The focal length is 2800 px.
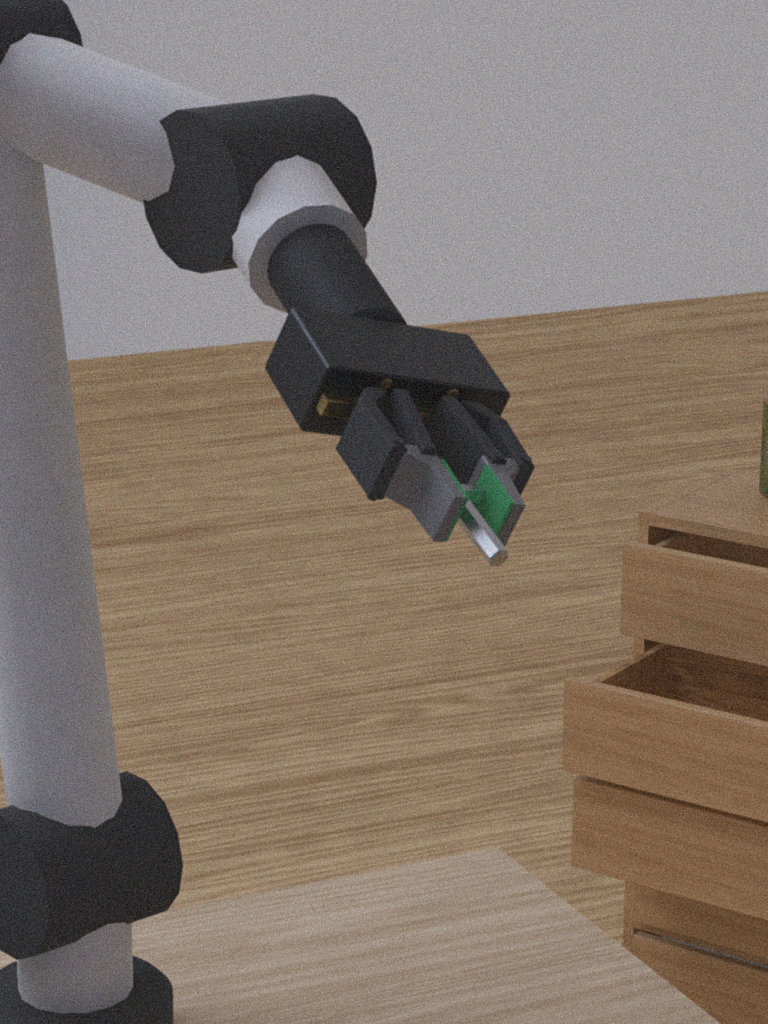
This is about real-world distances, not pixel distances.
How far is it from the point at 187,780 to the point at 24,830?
2.387 meters

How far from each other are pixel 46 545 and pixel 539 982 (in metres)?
0.391

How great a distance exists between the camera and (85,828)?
1.424m

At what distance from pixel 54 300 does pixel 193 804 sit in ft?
7.743

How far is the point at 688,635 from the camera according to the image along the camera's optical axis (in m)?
2.877

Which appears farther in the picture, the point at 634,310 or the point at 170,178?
the point at 634,310

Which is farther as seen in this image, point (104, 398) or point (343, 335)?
point (104, 398)

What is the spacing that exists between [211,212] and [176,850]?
1.126 ft

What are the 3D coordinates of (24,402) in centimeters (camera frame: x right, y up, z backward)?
(-17.8, 5.4, -138.9)

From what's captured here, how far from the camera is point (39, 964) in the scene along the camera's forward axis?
4.740 feet

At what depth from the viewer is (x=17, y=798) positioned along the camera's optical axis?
56.21 inches

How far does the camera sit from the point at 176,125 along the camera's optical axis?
1.332 m

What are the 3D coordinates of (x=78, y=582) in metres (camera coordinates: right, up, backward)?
(-0.154, -0.036, -1.414)

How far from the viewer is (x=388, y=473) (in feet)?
3.835

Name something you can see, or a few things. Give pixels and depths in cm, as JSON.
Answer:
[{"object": "hex key", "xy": [481, 527], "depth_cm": 115.4}]

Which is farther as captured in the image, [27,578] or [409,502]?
[27,578]

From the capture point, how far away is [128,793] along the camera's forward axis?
1.454 metres

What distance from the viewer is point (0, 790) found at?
374.7 centimetres
